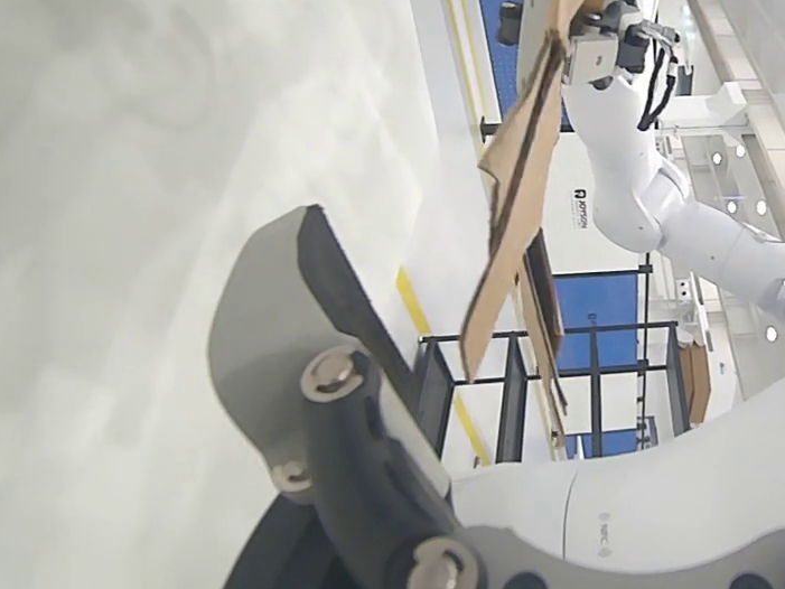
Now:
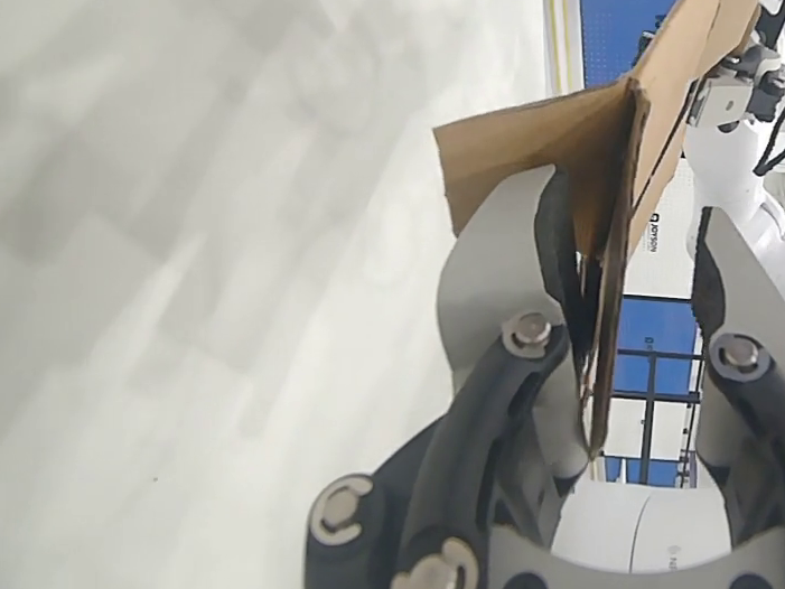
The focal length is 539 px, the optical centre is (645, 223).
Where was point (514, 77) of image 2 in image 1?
[387, 60]
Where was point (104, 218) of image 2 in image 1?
out of view
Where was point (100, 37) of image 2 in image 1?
out of view
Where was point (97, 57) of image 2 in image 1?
out of view
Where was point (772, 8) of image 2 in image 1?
out of view
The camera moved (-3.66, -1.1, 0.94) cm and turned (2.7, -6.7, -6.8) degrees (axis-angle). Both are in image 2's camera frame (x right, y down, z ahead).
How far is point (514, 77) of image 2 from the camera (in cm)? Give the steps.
Match in image 1: (387, 60)
Lens distortion: small
Corrected for the turn = (387, 60) rotated by (-2.7, 6.7, 6.8) degrees = (481, 70)
Parallax in x = 481 - 514 = -33 px
Pixels from centre = 481 - 645 = -164 px
Depth = (focal length * move right - pixels from centre * move ahead) / parallax = (539 * (-3.66) - (-164) * 0.94) / (-33) = (-1972.74 - (-154.16)) / (-33) = -1818.58 / (-33) = 55.1 cm
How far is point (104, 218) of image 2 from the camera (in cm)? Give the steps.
Match in image 1: out of view, so can't triangulate
Estimated depth ~ 14.3 cm
